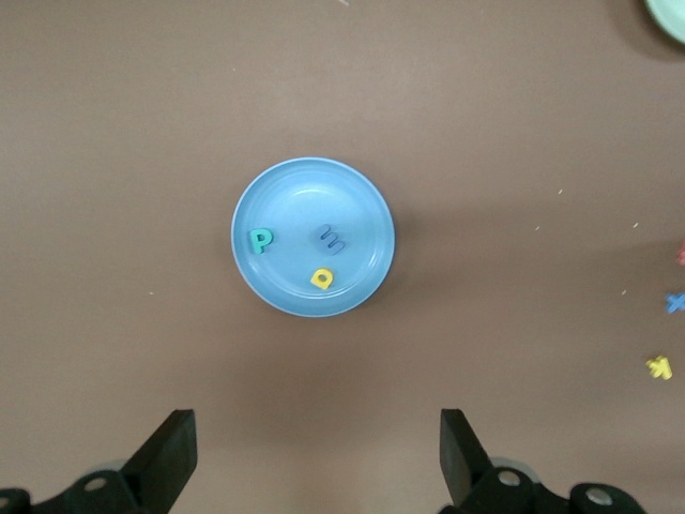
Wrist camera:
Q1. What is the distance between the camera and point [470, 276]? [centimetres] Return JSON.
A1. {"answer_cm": 53.5}

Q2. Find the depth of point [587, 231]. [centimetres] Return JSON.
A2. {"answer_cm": 51.7}

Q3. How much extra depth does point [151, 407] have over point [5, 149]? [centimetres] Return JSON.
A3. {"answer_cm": 9.1}

